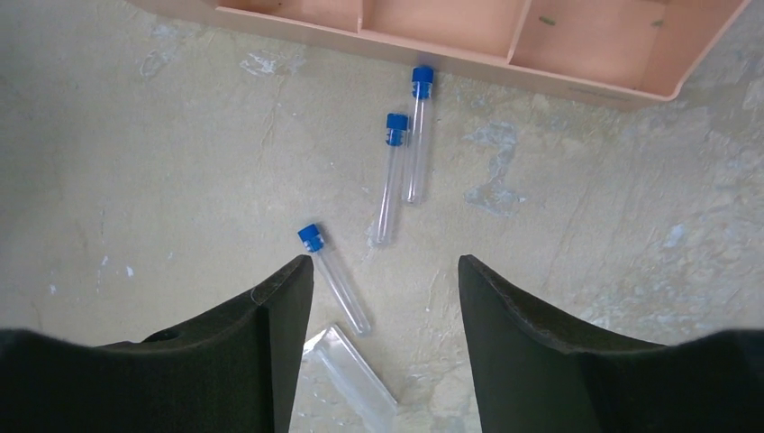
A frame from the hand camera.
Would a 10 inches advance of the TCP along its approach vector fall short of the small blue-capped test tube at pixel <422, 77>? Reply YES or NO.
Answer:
NO
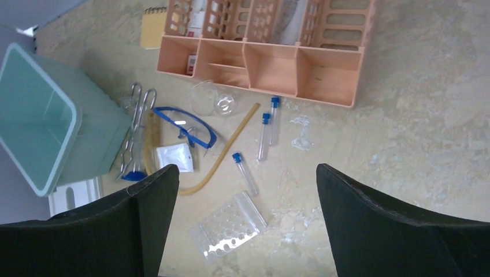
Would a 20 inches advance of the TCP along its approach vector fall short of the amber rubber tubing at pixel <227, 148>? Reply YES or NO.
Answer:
NO
